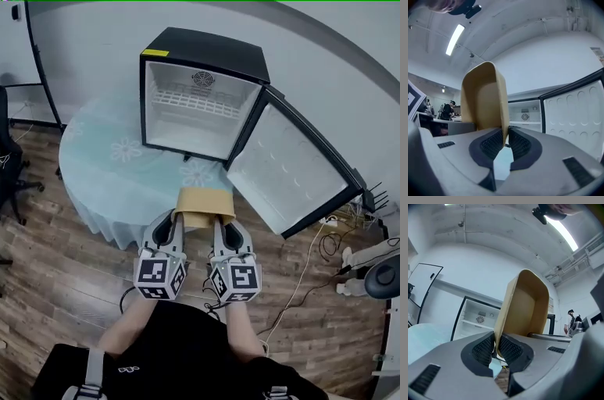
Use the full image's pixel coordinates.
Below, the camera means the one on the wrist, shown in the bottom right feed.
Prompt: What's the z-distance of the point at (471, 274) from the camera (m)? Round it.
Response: 0.97 metres.

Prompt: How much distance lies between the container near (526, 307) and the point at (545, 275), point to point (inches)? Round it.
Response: 97 inches.

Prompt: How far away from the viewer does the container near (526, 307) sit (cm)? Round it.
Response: 15 centimetres.

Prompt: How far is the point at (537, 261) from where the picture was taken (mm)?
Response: 1473 millimetres.

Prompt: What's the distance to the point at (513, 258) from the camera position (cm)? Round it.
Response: 156 centimetres.

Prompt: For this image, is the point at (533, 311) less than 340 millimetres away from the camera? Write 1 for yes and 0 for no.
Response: 1

